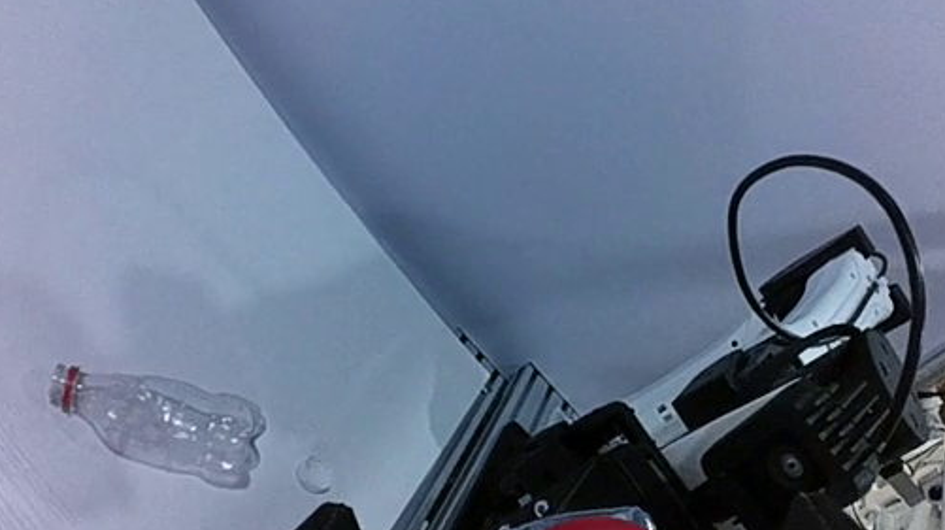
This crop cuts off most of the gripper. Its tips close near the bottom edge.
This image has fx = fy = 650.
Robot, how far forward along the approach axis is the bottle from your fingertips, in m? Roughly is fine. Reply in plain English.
0.22 meters more.
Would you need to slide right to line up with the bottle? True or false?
false
